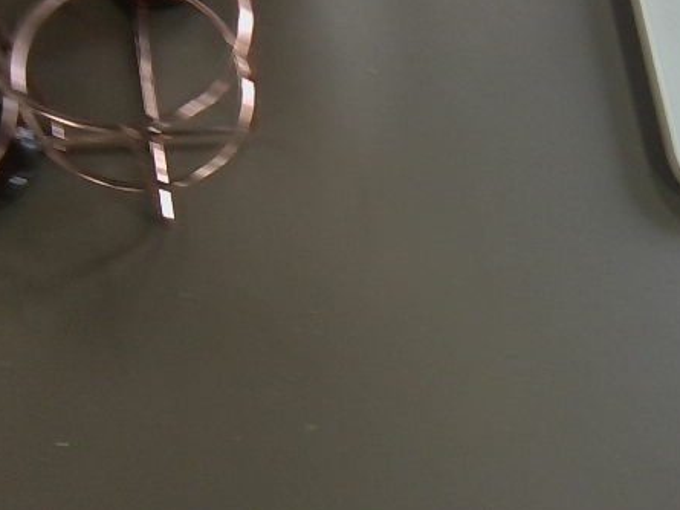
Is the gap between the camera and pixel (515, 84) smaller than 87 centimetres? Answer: yes
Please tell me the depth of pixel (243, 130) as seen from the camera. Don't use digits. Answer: thirty-three centimetres
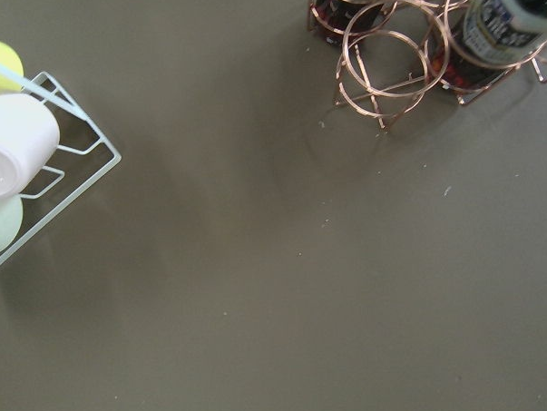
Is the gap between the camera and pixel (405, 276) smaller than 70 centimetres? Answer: yes
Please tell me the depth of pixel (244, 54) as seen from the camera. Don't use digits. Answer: forty-seven centimetres
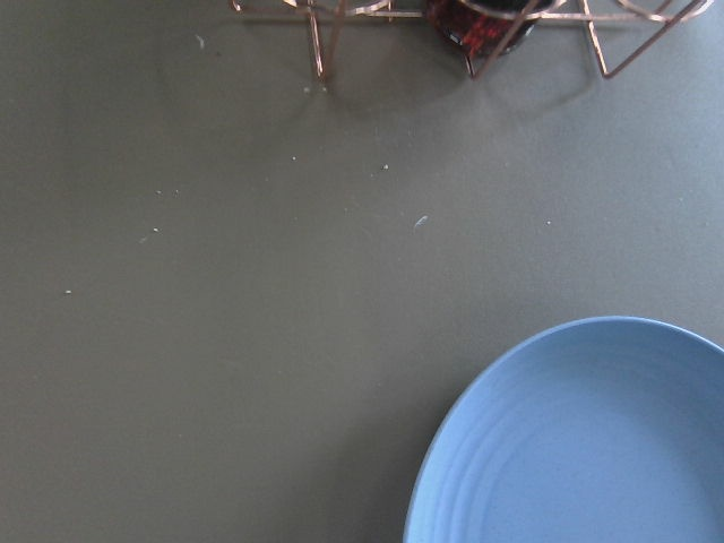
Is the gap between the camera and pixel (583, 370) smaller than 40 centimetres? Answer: yes
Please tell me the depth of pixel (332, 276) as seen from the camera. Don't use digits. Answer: twenty-six centimetres
